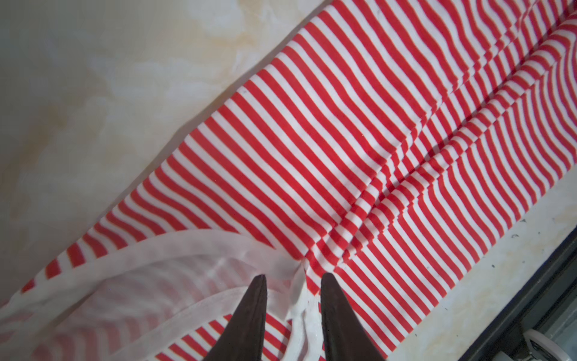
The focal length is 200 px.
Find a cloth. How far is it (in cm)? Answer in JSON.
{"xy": [373, 159], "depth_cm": 12.9}
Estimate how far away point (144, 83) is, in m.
0.108
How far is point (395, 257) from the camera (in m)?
0.151
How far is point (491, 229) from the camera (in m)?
0.161
